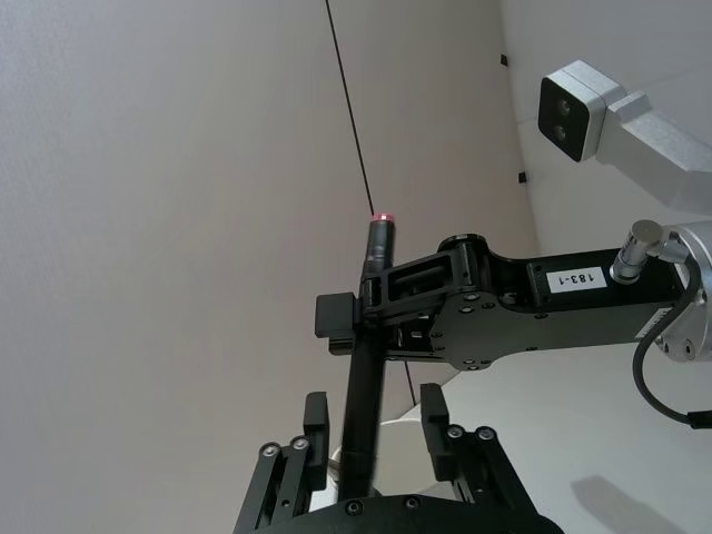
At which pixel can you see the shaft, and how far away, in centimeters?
(362, 384), 18.2 centimeters

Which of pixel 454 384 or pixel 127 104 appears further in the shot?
pixel 454 384

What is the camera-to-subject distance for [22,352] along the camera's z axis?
302 mm

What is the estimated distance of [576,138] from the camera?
10.01 inches

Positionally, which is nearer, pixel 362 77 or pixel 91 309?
pixel 91 309

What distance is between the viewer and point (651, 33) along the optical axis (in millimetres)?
590

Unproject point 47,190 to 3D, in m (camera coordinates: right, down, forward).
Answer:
(-0.226, -0.051, 0.315)

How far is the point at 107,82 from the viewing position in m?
0.343

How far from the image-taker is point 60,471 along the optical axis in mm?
314

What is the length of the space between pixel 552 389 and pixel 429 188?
301 mm

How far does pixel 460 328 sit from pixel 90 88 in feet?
1.097

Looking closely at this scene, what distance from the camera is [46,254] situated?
0.313m

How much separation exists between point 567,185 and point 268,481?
0.731m

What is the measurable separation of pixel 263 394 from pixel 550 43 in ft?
2.212

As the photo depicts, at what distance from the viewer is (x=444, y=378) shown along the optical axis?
0.616 meters

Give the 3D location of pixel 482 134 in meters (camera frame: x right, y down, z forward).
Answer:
(0.199, -0.202, 0.699)

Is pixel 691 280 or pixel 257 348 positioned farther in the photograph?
pixel 257 348

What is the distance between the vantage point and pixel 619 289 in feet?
0.550
